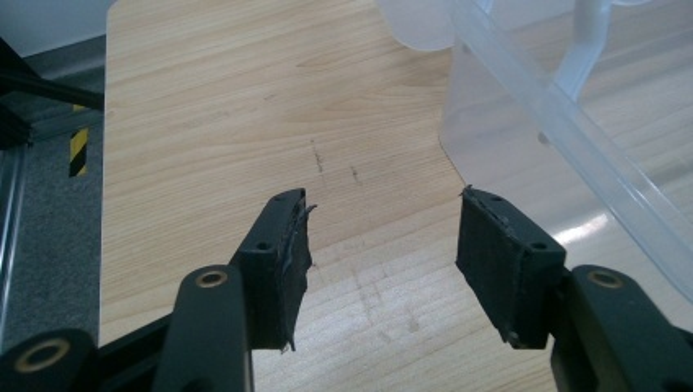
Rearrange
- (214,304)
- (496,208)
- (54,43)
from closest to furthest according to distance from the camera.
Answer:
(214,304), (496,208), (54,43)

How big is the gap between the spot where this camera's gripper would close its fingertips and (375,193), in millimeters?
116

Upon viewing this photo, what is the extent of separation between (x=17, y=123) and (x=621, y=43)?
1.463 meters

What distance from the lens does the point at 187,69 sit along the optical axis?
0.304m

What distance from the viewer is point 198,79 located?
11.67 inches

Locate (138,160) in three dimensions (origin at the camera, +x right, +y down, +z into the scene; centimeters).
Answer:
(-15.3, -2.5, 25.8)

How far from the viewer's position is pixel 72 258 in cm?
89.4

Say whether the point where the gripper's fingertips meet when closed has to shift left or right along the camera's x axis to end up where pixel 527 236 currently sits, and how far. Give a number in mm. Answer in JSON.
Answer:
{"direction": "right", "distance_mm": 30}

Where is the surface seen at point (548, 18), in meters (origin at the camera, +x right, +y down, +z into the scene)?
(0.170, -0.149, 0.297)

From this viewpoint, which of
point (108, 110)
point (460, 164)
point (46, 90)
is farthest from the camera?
point (46, 90)

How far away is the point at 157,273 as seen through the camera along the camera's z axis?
0.214 metres

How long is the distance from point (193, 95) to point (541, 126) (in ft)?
0.845

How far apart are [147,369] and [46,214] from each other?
120.2 cm

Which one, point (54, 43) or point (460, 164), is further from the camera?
point (54, 43)

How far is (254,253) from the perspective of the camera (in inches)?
2.90

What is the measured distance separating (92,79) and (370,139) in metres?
1.386

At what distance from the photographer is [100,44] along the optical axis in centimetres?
124.6

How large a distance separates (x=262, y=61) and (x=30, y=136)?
1225mm

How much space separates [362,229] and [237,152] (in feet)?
0.356

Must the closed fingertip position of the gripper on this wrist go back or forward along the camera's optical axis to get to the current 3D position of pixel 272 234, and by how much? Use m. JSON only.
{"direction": "back", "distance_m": 0.033}

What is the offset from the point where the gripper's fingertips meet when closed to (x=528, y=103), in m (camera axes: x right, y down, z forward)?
(0.060, -0.042, 0.021)

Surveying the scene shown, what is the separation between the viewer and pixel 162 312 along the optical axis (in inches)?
7.95

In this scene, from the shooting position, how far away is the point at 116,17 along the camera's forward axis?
1.154ft

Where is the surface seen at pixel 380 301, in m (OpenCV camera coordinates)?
(0.018, 0.058, 0.195)

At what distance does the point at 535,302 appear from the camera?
0.075m

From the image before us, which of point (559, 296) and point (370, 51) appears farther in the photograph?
point (370, 51)

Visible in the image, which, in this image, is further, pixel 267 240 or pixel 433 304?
pixel 433 304
